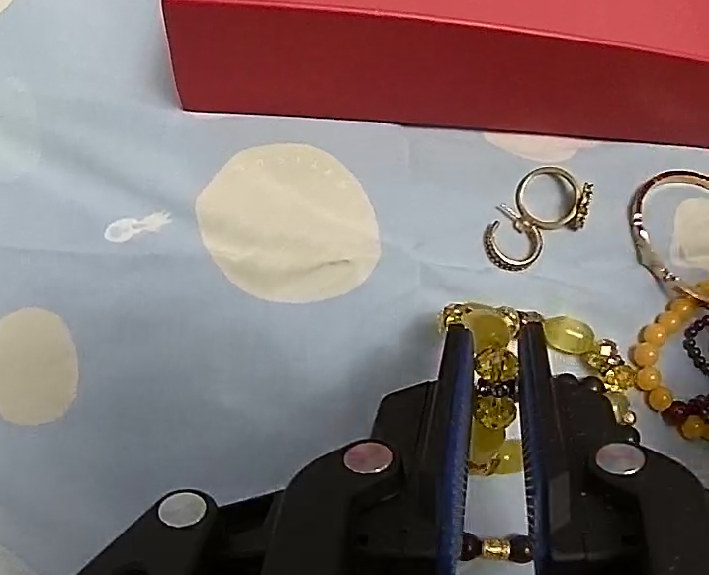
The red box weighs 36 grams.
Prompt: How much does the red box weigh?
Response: 36 grams

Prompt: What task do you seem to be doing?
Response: I seem to be picking up a beaded bracelet from among the jewelry.

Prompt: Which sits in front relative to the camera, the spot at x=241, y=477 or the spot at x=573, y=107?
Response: spot at x=241, y=477

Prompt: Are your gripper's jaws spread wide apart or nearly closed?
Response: Nearly closed

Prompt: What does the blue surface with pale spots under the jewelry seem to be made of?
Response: Fabric

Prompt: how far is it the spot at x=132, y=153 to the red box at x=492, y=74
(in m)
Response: 0.112

